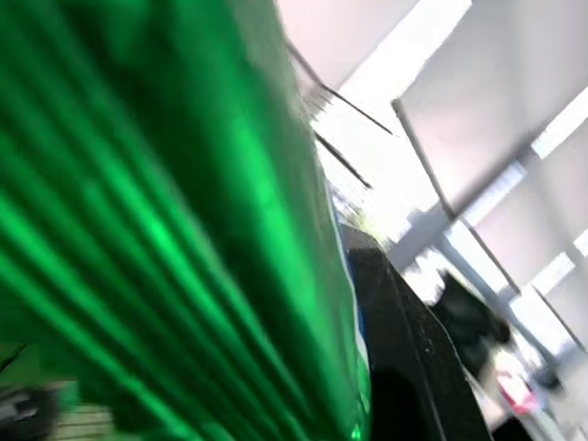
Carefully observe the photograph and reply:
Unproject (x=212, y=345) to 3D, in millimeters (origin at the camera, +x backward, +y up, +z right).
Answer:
(-62, -17, -11)

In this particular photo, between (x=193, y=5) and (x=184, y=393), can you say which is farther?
(x=184, y=393)

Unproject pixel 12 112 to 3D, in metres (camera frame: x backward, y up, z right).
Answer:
(-0.045, 0.011, -0.028)

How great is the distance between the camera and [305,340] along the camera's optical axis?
0.209 ft

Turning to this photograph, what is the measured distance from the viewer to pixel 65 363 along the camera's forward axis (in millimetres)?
66

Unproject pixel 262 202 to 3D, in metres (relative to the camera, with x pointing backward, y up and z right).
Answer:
(-0.054, 0.002, -0.004)

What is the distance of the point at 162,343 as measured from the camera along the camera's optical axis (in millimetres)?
61

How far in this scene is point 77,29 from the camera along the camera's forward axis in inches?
1.70

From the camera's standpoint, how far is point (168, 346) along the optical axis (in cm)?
6.1

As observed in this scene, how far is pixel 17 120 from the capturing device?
0.046 meters

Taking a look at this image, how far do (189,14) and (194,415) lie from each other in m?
0.055

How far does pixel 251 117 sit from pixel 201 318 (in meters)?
0.026

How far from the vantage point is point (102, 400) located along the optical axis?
0.225ft

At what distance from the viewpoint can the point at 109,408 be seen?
70mm

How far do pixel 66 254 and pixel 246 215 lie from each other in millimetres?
22

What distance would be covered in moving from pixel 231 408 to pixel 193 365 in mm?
11

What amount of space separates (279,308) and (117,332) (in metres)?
0.021

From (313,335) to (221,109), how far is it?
0.033 meters

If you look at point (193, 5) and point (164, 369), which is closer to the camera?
point (193, 5)

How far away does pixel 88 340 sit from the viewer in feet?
0.200
